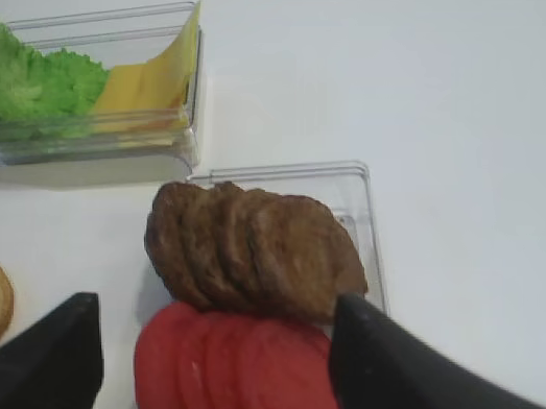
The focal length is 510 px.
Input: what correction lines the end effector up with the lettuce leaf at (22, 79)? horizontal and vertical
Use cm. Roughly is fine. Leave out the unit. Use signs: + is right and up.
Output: (-17, 2)
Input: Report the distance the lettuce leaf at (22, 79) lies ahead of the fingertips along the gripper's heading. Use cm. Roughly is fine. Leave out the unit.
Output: 37
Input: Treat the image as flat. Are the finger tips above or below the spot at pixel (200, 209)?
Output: below
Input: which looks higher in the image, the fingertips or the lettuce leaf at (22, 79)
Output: the lettuce leaf at (22, 79)
